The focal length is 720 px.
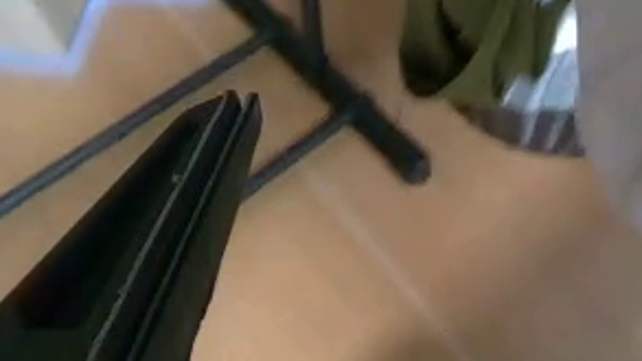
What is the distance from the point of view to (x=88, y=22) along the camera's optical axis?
3.303 feet

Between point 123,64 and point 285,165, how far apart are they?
0.869ft

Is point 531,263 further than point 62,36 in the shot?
No

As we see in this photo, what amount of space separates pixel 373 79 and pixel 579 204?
0.311 metres

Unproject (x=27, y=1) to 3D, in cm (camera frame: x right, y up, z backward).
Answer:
(-32.6, 20.7, -89.3)

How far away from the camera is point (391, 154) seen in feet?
2.859

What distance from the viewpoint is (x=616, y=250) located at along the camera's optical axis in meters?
0.819

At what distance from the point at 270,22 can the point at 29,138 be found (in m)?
0.320

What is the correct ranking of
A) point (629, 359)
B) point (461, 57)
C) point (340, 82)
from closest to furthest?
point (461, 57)
point (629, 359)
point (340, 82)

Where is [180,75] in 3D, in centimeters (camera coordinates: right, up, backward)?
(-17.3, 13.7, -97.8)

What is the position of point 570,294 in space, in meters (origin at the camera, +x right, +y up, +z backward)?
(0.286, -0.131, -0.801)

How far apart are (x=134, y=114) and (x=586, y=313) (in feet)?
1.926

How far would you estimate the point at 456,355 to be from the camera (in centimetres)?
78.3

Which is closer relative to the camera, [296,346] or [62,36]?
[296,346]

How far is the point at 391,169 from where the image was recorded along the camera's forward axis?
0.884 m

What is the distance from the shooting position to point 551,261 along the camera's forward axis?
0.819 metres

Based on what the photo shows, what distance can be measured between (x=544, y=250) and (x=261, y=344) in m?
0.334

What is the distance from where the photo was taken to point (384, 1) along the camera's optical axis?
100.8 cm

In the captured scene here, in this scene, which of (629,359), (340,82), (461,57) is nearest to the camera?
(461,57)

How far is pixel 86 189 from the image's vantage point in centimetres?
90.7

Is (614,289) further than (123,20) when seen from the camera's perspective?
No

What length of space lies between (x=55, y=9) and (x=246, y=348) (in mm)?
475

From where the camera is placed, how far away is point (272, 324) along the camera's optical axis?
819 mm
